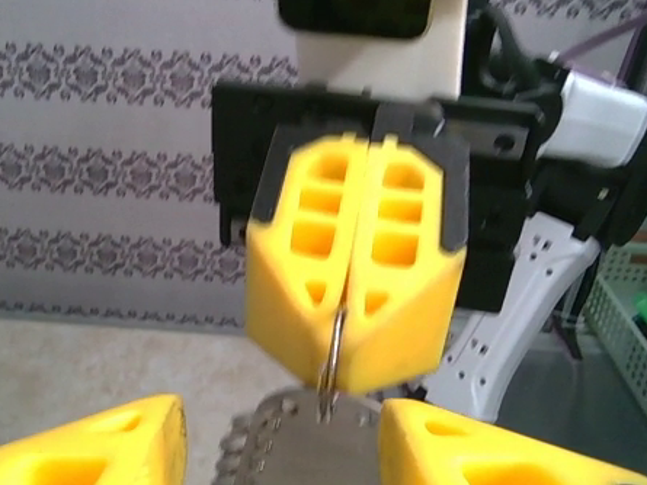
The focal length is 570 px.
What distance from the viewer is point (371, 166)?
14.7cm

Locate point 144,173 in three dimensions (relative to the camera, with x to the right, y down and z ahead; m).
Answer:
(-0.240, -0.093, 0.750)

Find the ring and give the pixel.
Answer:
[333, 355]

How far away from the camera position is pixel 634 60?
2.243 feet

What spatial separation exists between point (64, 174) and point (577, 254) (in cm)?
62.8

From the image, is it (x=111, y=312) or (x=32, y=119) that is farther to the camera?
(x=111, y=312)

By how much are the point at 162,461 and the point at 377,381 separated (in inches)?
2.28

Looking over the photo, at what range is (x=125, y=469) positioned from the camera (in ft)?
0.221

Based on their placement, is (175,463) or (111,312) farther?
(111,312)

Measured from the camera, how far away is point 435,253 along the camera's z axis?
130 millimetres

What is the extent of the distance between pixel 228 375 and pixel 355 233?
64.5cm

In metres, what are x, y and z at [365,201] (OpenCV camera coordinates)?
(0.010, -0.010, 0.139)

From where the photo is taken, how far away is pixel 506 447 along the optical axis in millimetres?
76

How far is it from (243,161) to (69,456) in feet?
0.408

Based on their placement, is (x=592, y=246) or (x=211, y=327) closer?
(x=592, y=246)

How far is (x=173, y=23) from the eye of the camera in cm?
64.9

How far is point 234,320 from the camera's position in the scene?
88.6 centimetres

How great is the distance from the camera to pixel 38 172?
0.746m
